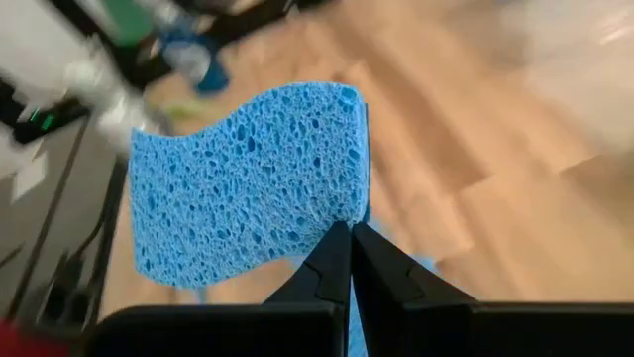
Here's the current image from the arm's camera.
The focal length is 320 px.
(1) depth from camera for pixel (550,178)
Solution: About 10.1 inches
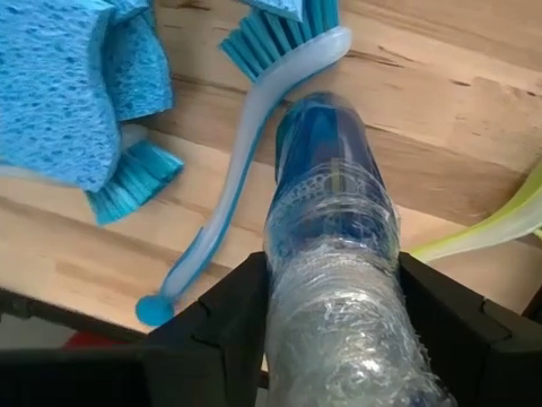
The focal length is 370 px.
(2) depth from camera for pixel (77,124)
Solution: About 7.8 inches
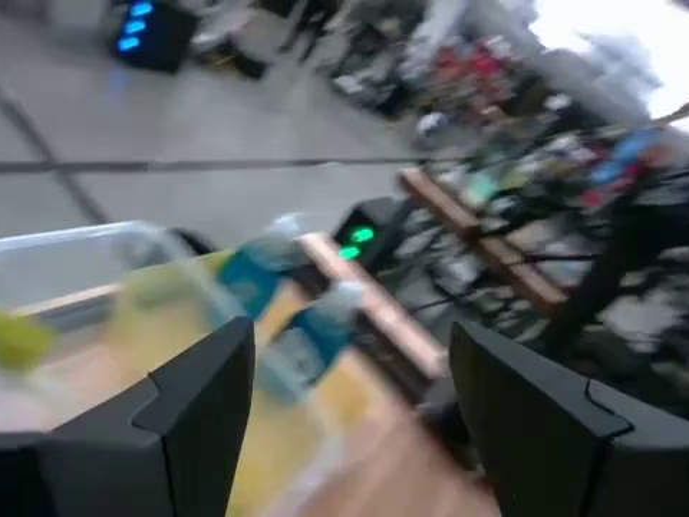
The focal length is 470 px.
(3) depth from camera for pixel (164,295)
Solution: About 16.4 inches
